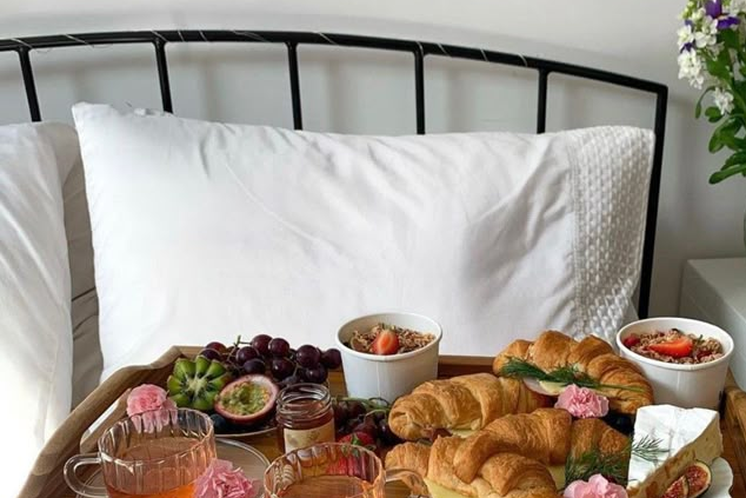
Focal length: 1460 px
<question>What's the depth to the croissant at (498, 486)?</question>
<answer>about 4.0ft</answer>
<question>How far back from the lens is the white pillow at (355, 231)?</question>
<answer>about 5.5ft</answer>
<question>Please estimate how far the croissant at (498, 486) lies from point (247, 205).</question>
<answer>about 2.0ft</answer>
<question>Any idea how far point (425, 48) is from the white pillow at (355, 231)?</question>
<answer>about 1.0ft</answer>
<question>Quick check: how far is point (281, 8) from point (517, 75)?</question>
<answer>about 1.0ft</answer>
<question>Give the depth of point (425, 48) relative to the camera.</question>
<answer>about 6.1ft</answer>
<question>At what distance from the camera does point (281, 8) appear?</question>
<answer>about 6.0ft</answer>
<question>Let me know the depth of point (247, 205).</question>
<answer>about 5.5ft</answer>
